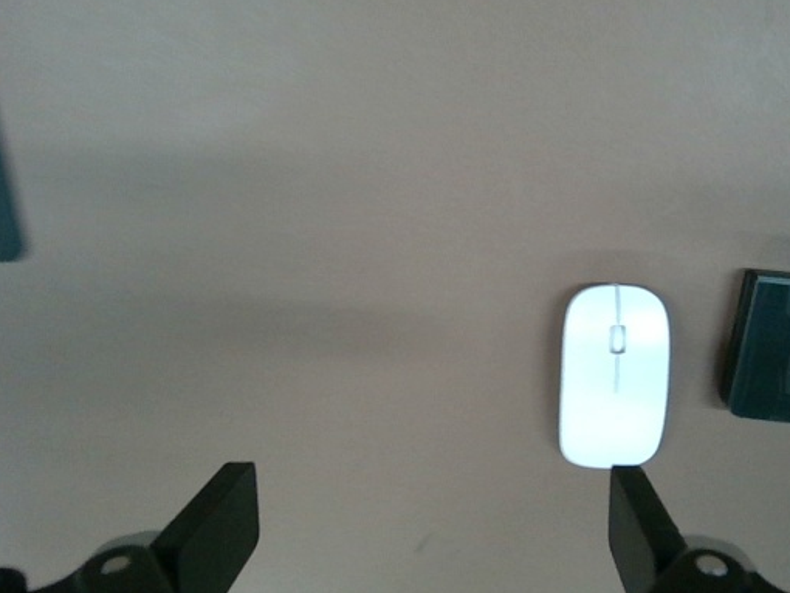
### I want to know the distance between the gripper fingertips and the white mouse. [m]
0.180 m

